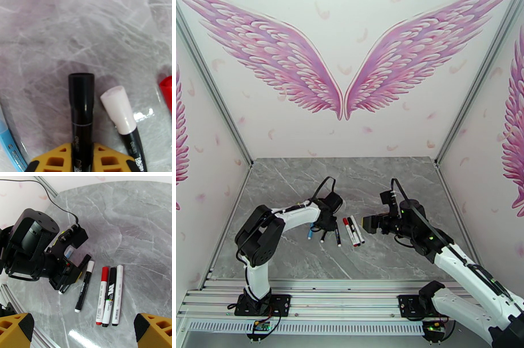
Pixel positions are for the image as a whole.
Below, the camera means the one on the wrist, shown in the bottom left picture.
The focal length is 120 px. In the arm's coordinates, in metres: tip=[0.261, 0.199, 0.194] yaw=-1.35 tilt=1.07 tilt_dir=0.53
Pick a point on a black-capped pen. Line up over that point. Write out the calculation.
Black-capped pen: pixel (110, 289)
Going straight down, the gripper lands at: (125, 320)
Offset right in the picture ≈ -0.028 m
Offset up in the picture ≈ 0.078 m
Picture right, in the arm's axes = (cos(yaw), sin(yaw)) = (cos(-1.35), sin(-1.35)) = (0.219, -0.976)
Picture up, in the arm's axes = (-sin(yaw), cos(yaw)) = (0.976, 0.219)
Move = offset right × picture right + offset up × picture up = -0.028 × (0.219, -0.976) + 0.078 × (0.976, 0.219) = (0.070, 0.044) m
New position = tip + move = (0.261, 0.199) + (0.070, 0.044) = (0.331, 0.243) m
Length of the move = √(0.070² + 0.044²) = 0.083 m
Lined up before moving (within 0.02 m)? 0.083 ≥ 0.02, so no
